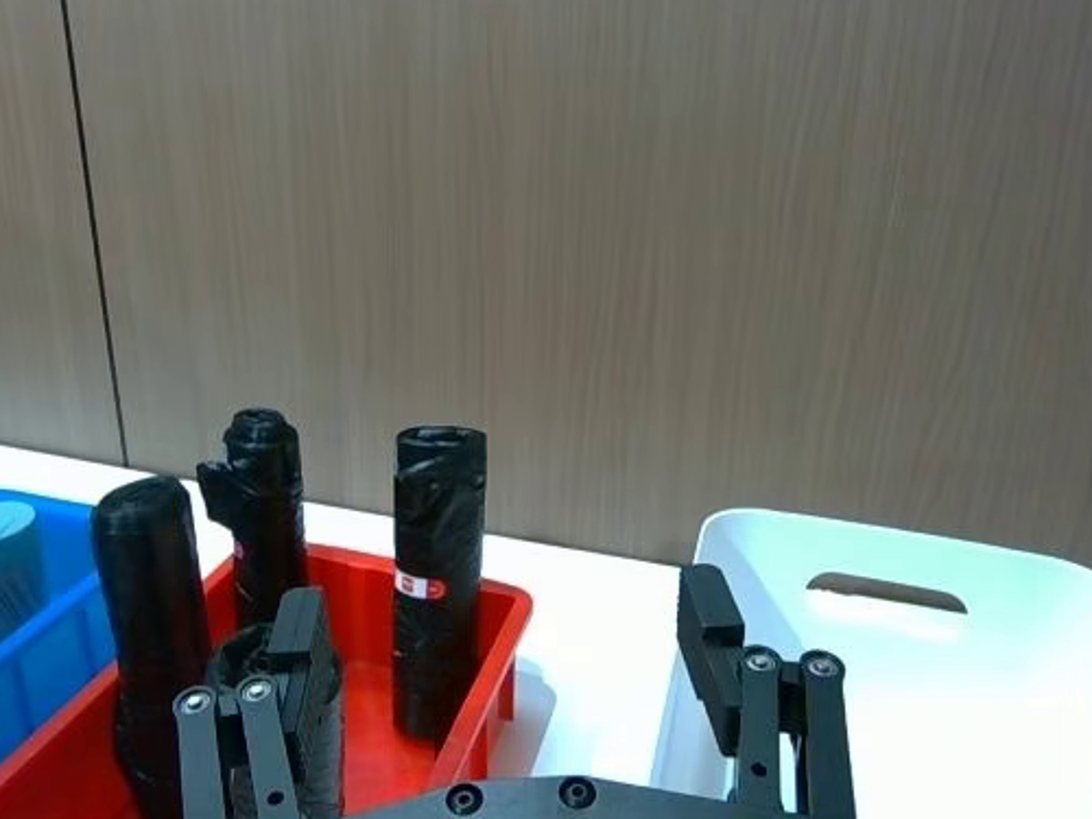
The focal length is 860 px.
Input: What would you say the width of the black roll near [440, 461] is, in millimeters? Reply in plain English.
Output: Something like 42 mm.
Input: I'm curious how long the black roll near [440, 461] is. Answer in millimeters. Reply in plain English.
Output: Somewhere around 163 mm.
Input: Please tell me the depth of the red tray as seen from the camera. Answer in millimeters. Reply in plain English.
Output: Roughly 361 mm from the viewpoint.
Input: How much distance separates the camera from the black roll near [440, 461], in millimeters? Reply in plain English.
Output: Maybe 412 mm.
